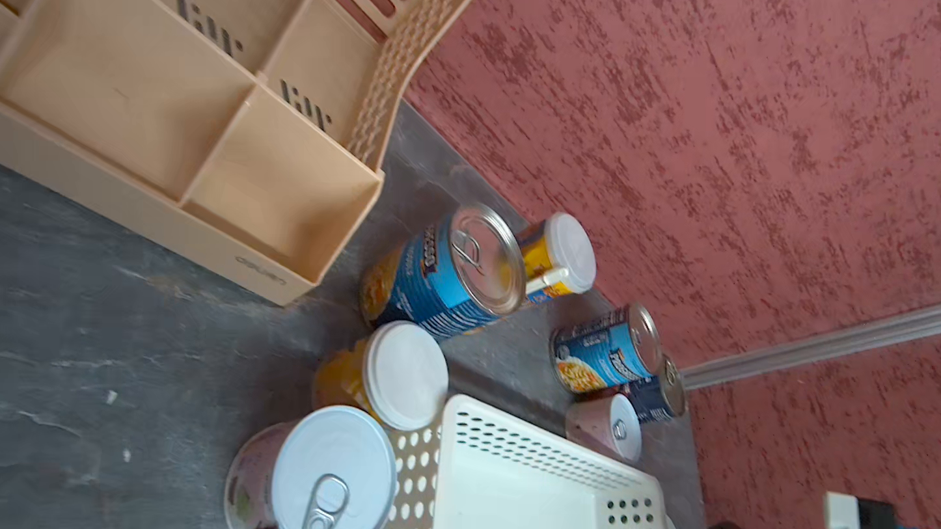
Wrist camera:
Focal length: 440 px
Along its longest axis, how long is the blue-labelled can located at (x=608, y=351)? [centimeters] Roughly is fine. roughly 13 cm
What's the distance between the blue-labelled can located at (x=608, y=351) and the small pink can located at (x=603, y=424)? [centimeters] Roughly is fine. roughly 8 cm
